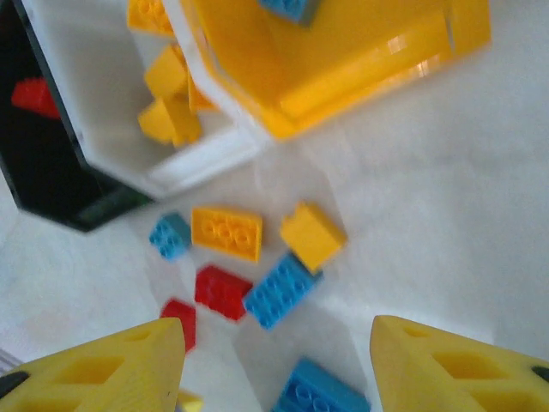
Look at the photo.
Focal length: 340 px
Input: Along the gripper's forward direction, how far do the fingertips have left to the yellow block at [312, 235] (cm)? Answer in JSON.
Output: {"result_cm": 13.4}
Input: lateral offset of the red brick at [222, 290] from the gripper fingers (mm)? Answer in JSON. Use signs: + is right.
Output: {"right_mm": -42}
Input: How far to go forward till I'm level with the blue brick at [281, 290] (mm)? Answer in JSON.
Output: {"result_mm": 131}
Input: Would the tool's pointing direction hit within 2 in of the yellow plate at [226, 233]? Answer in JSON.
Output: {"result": false}
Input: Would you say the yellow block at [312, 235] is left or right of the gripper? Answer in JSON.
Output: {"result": "right"}
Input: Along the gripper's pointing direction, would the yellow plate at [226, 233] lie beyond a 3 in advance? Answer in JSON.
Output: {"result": true}
